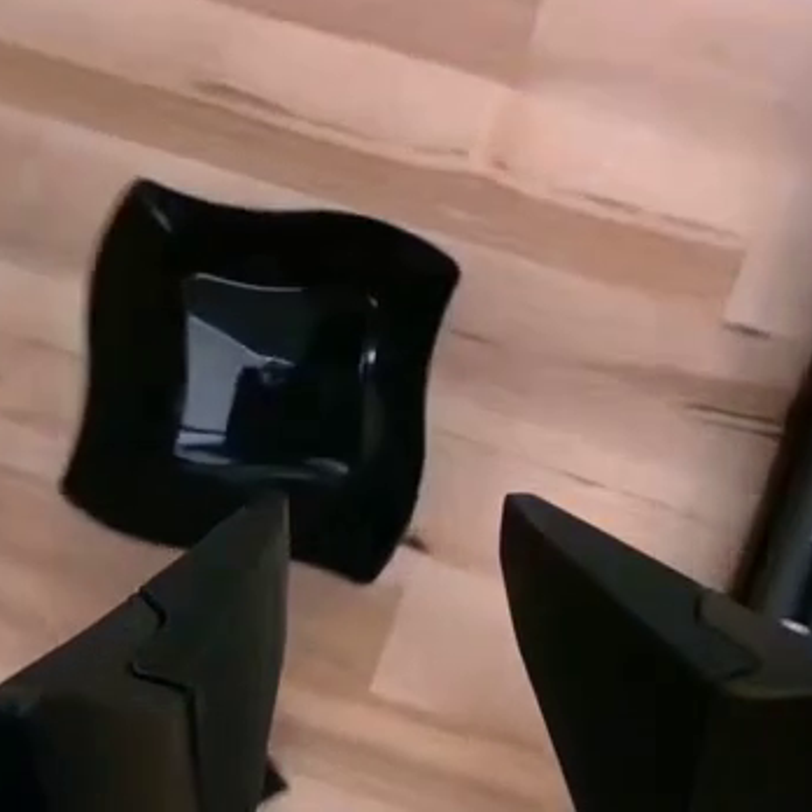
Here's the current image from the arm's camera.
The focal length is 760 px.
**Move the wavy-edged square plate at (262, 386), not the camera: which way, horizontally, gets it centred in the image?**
Right

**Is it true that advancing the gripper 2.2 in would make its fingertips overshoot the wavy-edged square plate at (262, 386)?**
No

